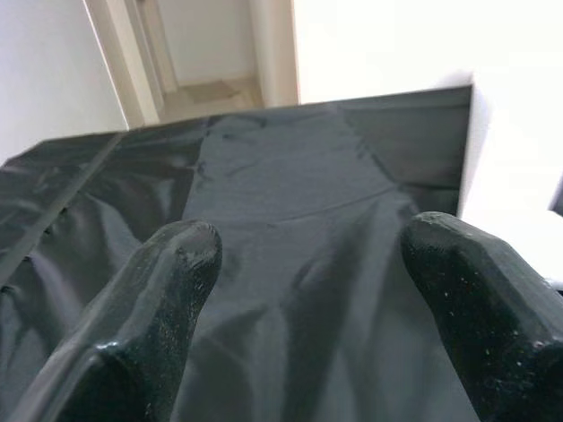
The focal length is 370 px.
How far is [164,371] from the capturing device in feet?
0.218

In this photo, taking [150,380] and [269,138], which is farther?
[269,138]

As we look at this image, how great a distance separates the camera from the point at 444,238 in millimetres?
81

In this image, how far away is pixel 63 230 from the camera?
29.1 centimetres

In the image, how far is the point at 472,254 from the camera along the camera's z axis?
0.235 feet

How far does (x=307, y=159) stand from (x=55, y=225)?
0.755ft

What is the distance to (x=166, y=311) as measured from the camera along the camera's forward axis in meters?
0.065

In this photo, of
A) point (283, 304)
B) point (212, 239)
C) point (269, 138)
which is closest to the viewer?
point (212, 239)

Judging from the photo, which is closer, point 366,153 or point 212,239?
point 212,239

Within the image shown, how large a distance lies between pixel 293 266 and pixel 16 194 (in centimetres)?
29.1

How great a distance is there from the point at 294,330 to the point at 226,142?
27.6 centimetres

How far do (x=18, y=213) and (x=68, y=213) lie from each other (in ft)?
0.149

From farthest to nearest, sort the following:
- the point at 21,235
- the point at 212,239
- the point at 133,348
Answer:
the point at 21,235 > the point at 212,239 > the point at 133,348

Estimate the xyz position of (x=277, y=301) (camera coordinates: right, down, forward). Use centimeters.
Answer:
(-0.2, 5.2, 21.0)

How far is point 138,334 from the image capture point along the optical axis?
2.29 inches

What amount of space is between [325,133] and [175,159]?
6.66 inches

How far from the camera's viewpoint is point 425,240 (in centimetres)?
8.8

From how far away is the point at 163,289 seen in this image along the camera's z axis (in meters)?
0.066

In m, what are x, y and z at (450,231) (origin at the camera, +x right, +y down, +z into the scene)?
(0.038, 0.005, 0.082)

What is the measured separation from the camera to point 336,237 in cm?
25.3

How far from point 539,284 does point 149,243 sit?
0.076 metres

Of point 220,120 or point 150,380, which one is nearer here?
point 150,380

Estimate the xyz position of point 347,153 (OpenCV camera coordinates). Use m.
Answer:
(0.066, -0.057, 0.367)
